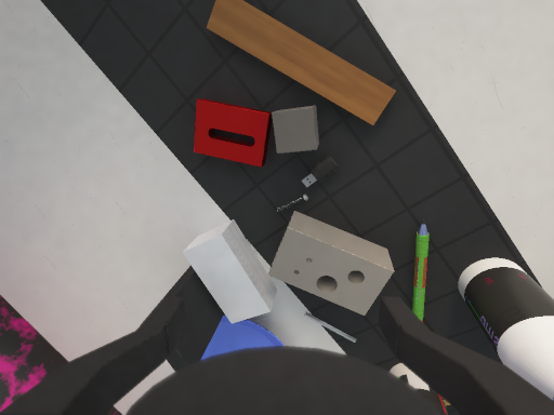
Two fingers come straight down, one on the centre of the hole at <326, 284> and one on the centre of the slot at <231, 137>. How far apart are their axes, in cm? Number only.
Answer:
15.4
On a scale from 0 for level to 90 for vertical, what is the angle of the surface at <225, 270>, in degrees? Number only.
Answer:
0
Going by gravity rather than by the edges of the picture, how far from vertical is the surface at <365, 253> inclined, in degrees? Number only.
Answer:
1
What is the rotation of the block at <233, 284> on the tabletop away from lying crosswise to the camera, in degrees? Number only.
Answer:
61
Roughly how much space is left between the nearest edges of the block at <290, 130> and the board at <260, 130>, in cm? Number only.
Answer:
0.5
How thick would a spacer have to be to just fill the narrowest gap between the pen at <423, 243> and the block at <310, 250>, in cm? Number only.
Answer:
2.4
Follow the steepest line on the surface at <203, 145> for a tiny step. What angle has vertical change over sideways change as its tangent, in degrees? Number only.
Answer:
0
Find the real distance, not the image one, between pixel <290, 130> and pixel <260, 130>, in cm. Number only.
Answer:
3.4
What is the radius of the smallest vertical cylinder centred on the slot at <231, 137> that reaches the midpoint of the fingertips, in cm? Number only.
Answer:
8.7
